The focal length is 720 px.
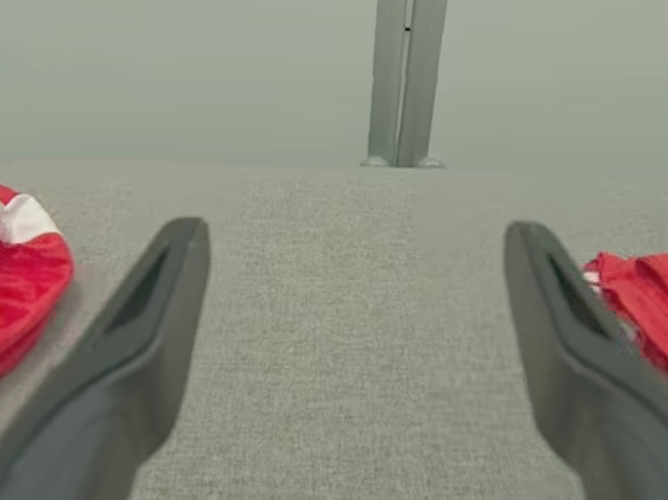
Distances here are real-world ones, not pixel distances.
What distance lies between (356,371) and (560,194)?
0.244 m

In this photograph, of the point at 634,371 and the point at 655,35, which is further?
the point at 655,35

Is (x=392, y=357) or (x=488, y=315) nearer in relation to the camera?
(x=392, y=357)

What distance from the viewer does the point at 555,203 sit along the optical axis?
0.476 metres

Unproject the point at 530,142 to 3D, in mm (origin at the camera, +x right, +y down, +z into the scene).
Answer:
(241, -132, 869)

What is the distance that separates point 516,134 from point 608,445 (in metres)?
0.825

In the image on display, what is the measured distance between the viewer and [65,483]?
0.067 metres

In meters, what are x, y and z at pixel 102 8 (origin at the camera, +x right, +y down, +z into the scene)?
(-0.250, -0.262, 0.755)

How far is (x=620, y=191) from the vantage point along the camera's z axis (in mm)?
505

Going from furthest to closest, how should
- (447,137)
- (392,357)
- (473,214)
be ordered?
1. (447,137)
2. (473,214)
3. (392,357)

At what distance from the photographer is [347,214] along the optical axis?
17.59 inches

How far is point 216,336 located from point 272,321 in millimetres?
28

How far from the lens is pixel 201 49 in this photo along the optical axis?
0.784 m

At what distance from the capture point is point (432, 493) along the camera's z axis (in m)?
0.268

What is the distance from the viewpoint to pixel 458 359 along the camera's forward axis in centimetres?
32.7

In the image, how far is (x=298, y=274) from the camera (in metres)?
0.381

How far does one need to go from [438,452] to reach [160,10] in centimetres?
62.9

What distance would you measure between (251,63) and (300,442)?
592mm

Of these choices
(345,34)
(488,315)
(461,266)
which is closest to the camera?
(488,315)

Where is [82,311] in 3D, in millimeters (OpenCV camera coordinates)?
(-121, 29, 349)

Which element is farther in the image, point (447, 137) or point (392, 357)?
point (447, 137)

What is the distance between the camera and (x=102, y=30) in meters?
0.767

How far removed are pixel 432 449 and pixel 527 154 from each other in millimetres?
656
